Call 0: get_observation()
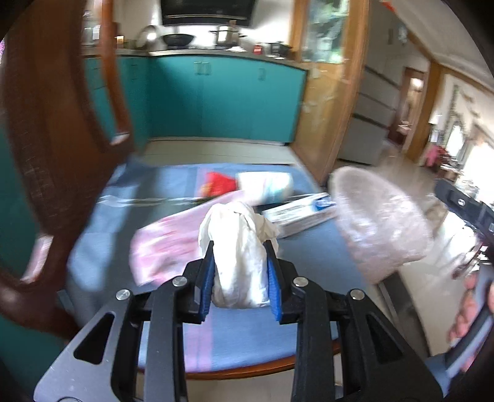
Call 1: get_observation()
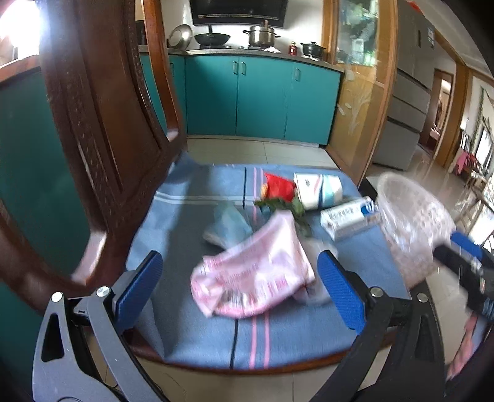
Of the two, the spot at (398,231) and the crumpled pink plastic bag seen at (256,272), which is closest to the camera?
The crumpled pink plastic bag seen at (256,272).
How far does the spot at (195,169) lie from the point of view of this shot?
About 40.9 centimetres.
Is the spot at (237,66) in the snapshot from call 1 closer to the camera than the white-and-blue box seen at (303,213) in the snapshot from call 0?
No.
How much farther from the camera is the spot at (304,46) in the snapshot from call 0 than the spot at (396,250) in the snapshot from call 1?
102.4 centimetres.
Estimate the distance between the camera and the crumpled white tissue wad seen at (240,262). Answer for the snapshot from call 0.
About 9.1 centimetres.
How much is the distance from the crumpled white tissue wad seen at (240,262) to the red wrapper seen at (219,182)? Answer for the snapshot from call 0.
About 23.4 centimetres.
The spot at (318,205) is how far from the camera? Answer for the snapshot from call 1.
About 31.1 centimetres.
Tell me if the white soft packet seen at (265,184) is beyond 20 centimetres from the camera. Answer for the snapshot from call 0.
Yes.
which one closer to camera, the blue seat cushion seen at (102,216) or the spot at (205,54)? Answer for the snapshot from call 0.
The blue seat cushion seen at (102,216).
